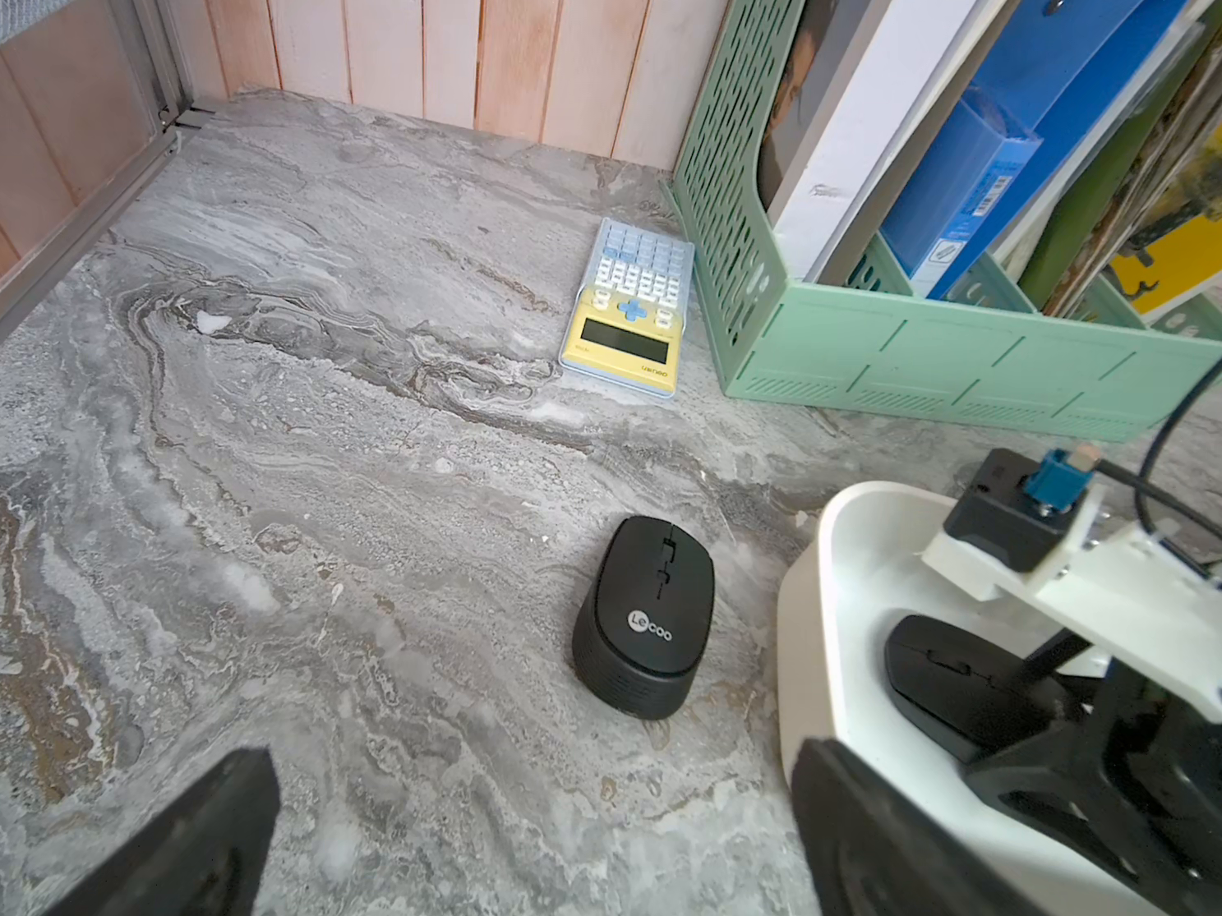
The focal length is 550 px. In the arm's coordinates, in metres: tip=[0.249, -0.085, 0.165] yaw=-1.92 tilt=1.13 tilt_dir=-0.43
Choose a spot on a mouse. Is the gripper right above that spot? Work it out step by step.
Mouse: at (643, 621)
Spot straight below the gripper: (476, 841)
Error right in the picture: about 0.067 m
Error up in the picture: about 0.074 m
Picture right, in the arm's axes = (cos(yaw), sin(yaw)) = (cos(-1.92), sin(-1.92)) = (-0.342, -0.940)
Picture up, in the arm's axes = (-sin(yaw), cos(yaw)) = (0.940, -0.342)
Move = error right * picture right + error up * picture up = 0.067 * (-0.342, -0.940) + 0.074 * (0.940, -0.342) = (0.047, -0.088) m
New position = tip + move = (0.249, -0.085) + (0.047, -0.088) = (0.296, -0.173) m
Distance to move = sqrt(0.047^2 + (-0.088)^2) = 0.100 m
Lined up (within 0.02 m)? 0.100 >= 0.02, so no
